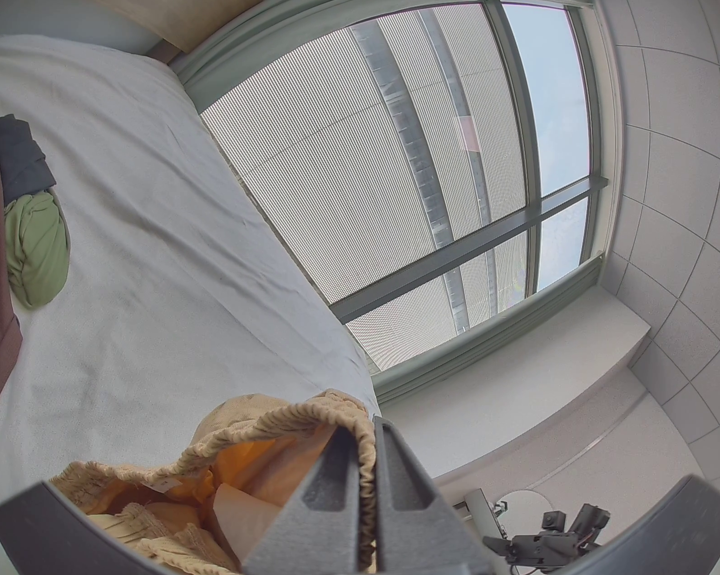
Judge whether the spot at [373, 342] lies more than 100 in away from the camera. no
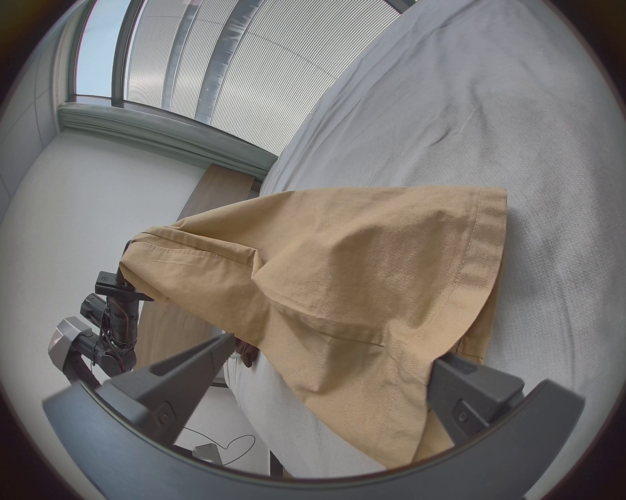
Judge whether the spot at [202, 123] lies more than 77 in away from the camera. no
